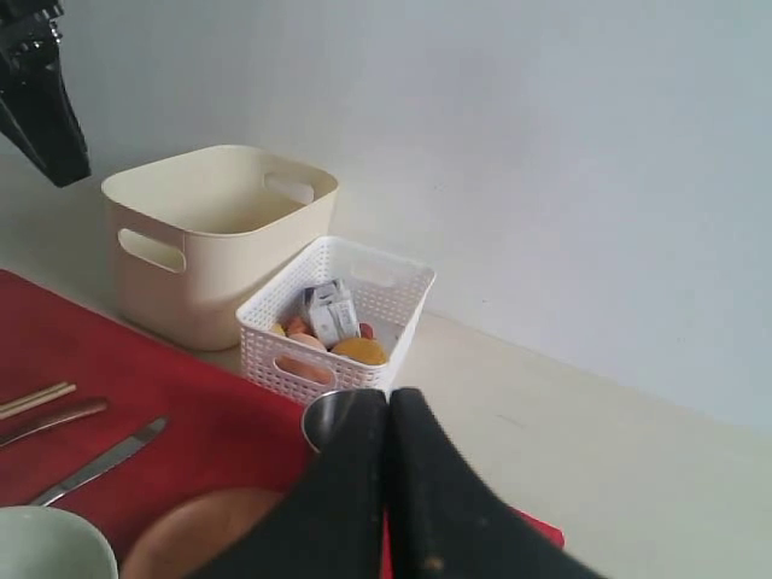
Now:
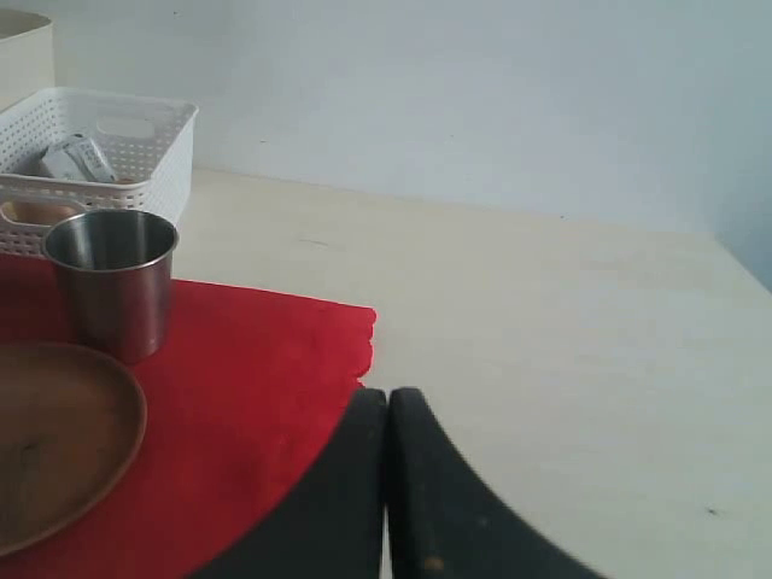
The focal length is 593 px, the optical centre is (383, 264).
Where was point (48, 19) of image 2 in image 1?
[336, 181]
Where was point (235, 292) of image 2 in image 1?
hidden
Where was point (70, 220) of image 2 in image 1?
[323, 395]
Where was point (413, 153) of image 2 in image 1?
[631, 346]
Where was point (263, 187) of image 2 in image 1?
[476, 343]
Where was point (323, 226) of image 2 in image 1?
[526, 403]
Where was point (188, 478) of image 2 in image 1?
out of view
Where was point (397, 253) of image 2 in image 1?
[595, 456]
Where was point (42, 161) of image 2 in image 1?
[308, 310]
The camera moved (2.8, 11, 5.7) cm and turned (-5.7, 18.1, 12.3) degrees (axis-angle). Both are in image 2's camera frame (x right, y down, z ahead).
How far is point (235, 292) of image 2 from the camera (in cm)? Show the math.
In image 1: hidden, so can't triangulate
Depth ≈ 45.5 cm
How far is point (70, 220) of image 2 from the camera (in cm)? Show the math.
In image 1: (323, 395)
Lens distortion: small
Corrected for the turn = (323, 395) rotated by (5.7, -18.1, -12.3) degrees = (151, 373)
Shift in y = 373 - 220 = 153 px
Pixels from centre = 373 - 264 = 109 px
Depth = (focal length * move down - pixels from centre * move ahead) / shift = (593 * 11 - 109 * 5.7) / 153 = (6523 - 621.3) / 153 = 5901.7 / 153 = 38.6 cm
